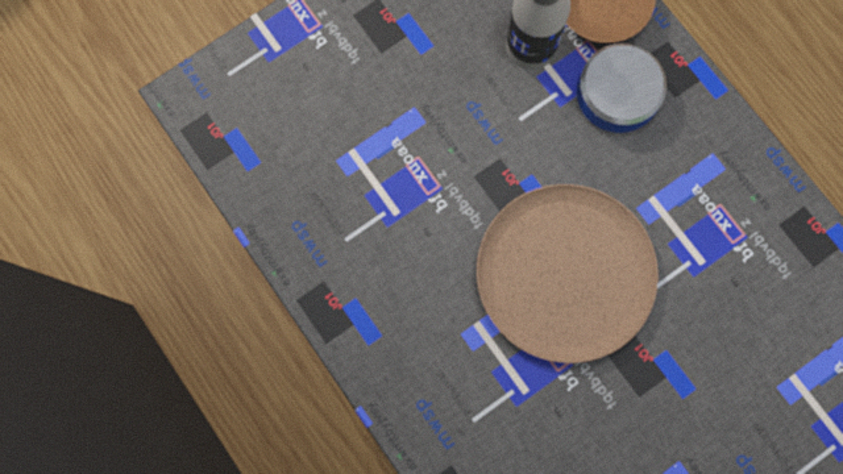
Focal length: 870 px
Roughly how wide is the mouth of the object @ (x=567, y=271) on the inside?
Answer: 172 mm
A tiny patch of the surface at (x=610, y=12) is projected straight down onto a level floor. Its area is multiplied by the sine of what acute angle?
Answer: 90°
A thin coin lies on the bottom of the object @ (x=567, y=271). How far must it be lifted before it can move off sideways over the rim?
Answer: 11 mm
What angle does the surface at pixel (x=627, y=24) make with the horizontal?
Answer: 39°
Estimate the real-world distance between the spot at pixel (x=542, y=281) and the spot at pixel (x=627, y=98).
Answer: 199 mm
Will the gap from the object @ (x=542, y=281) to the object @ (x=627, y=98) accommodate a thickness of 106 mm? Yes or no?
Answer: no
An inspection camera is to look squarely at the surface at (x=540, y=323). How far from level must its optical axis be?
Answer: 90°
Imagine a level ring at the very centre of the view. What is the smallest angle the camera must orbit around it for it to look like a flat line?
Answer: 79°
